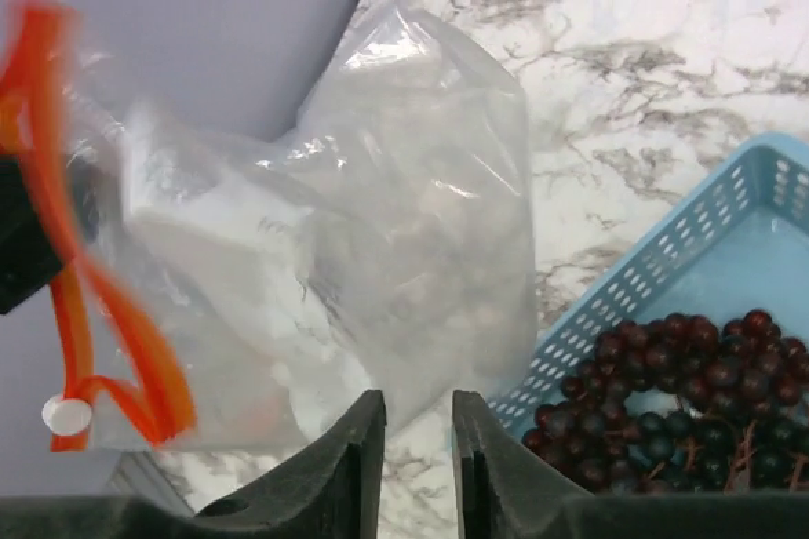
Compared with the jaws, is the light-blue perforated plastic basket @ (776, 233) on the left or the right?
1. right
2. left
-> 1.
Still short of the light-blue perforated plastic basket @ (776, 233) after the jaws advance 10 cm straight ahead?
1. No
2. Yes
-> 2.
